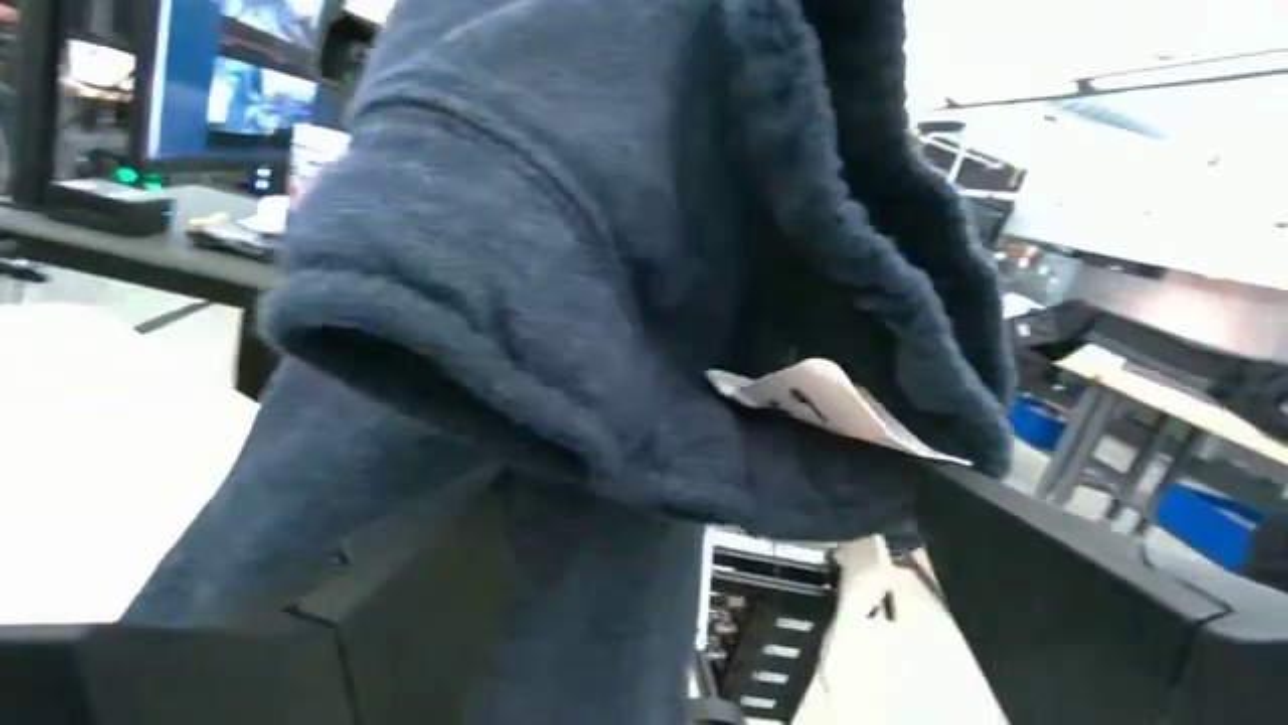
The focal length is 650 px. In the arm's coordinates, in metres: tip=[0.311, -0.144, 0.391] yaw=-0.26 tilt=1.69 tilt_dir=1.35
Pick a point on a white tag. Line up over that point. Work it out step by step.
White tag: at (814, 395)
Spot straight below the gripper: (709, 483)
Offset right in the picture ≈ 0.011 m
Offset up in the picture ≈ 0.001 m
Picture right, in the arm's axes = (cos(yaw), sin(yaw)) = (cos(-0.26), sin(-0.26)) = (0.966, -0.257)
Picture up, in the arm's axes = (-sin(yaw), cos(yaw)) = (0.257, 0.966)
Move = offset right × picture right + offset up × picture up = 0.011 × (0.966, -0.257) + 0.001 × (0.257, 0.966) = (0.011, -0.002) m
New position = tip + move = (0.311, -0.144) + (0.011, -0.002) = (0.322, -0.146) m
Distance to move = √(0.011² + (-0.002)²) = 0.011 m
Lined up before moving (within 0.02 m)? 0.011 < 0.02, so yes
